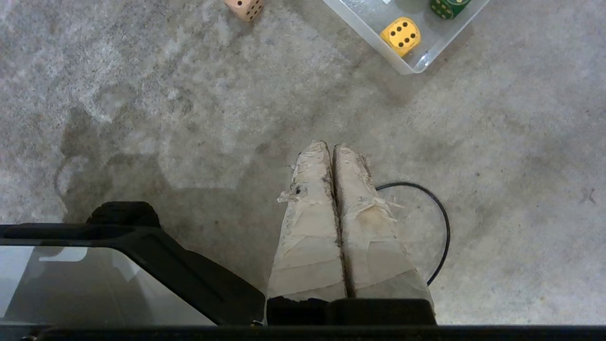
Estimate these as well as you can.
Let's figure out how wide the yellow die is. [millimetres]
The true width of the yellow die is 50 mm.
